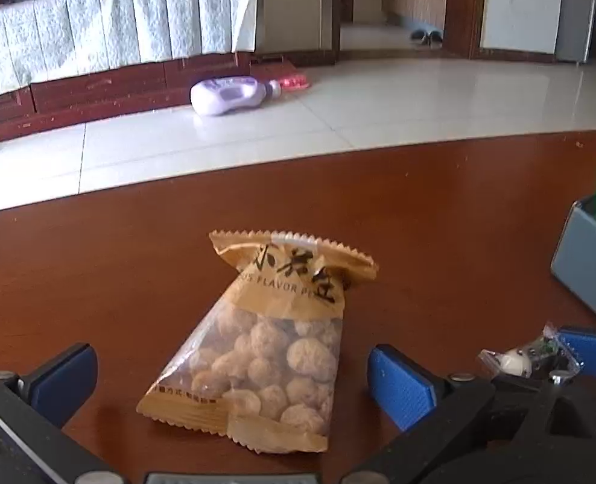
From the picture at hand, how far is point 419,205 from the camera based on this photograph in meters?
0.259

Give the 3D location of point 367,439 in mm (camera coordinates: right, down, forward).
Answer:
(24, 65, 139)

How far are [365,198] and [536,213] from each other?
11.3 cm

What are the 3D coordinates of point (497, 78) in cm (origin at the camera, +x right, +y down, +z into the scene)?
(112.0, -88.4, 219.3)

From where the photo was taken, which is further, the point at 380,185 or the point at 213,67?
the point at 213,67

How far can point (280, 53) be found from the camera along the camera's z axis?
2040 millimetres

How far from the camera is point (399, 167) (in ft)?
0.962

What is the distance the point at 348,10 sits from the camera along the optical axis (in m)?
3.299

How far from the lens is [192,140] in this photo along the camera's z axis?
1389mm

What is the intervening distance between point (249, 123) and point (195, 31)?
0.404 m

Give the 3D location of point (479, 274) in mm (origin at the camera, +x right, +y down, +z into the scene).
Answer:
(91, 16, 212)

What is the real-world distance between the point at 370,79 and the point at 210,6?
0.839 metres

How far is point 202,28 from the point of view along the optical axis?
146.1cm

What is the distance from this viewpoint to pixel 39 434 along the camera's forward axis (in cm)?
6.9

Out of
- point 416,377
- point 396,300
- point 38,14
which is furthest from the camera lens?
point 38,14

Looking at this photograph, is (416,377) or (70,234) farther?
(70,234)

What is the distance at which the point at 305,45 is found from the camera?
2066 millimetres

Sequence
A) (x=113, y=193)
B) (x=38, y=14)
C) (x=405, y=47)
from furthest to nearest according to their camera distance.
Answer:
(x=405, y=47), (x=38, y=14), (x=113, y=193)

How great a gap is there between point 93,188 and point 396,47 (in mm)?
2121

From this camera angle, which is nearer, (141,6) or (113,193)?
(113,193)

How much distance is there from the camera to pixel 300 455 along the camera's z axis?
5.24 inches

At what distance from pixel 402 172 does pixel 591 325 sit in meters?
0.155

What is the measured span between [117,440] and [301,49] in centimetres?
218.1
